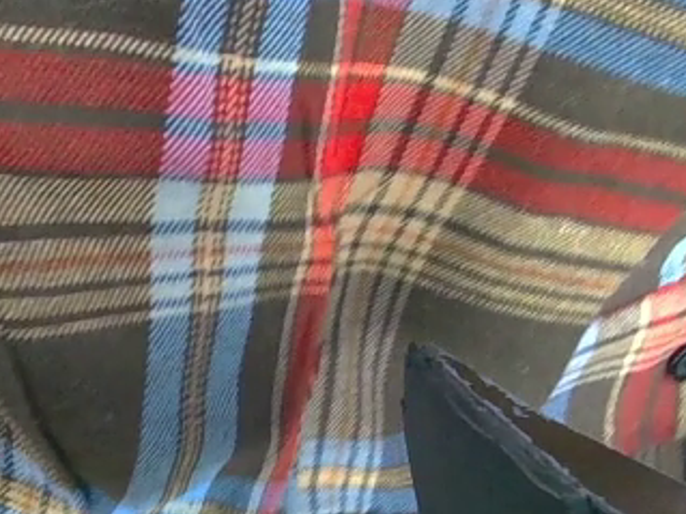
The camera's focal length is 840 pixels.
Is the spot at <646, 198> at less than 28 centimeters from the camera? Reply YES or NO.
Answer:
YES
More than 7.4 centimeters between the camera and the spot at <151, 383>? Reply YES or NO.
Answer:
YES
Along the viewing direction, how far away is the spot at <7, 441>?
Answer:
14.2 centimeters
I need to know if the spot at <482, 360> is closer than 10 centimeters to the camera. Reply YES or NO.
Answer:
NO
